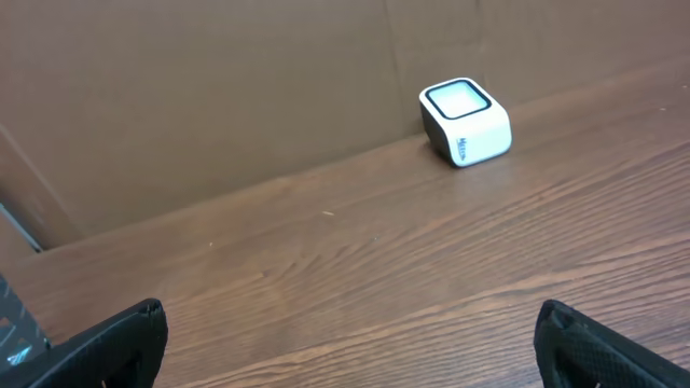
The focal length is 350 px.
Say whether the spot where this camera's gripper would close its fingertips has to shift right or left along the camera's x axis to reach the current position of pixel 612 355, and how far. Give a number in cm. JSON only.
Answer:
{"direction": "right", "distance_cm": 5.1}

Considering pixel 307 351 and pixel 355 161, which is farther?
pixel 355 161

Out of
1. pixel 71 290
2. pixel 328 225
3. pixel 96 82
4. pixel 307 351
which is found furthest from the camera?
pixel 96 82

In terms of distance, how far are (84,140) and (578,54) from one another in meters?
0.866

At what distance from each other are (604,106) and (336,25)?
43.2 centimetres

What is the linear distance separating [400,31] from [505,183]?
0.979 ft

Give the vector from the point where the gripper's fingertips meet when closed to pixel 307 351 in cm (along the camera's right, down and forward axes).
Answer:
(-3.2, 10.1, 20.5)

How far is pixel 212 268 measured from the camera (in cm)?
44.4

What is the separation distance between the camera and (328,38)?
55.2cm

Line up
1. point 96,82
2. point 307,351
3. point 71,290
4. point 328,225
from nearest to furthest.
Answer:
point 307,351 → point 328,225 → point 71,290 → point 96,82

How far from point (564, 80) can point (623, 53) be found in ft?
0.356

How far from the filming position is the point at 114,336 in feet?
0.236

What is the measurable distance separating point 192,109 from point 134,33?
0.435 ft

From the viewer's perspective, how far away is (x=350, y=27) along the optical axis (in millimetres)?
548

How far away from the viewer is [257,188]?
620 mm

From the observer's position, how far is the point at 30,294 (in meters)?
0.514

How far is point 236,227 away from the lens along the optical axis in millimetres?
518

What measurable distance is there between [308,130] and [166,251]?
300mm

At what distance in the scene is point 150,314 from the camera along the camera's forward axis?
0.274ft

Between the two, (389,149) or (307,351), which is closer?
(307,351)

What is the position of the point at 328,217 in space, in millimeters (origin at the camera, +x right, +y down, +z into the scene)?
(-25, 30, 475)

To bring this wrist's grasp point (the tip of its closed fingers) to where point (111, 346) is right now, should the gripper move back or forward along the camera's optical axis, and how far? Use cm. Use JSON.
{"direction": "back", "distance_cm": 2.5}

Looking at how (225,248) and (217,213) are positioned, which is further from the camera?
(217,213)

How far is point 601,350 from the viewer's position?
6.9cm

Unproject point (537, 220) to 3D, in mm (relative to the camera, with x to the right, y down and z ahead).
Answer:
(197, 26, 360)

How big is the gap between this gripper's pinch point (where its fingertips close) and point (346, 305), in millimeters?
247

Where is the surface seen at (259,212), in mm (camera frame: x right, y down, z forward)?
(-135, 27, 541)
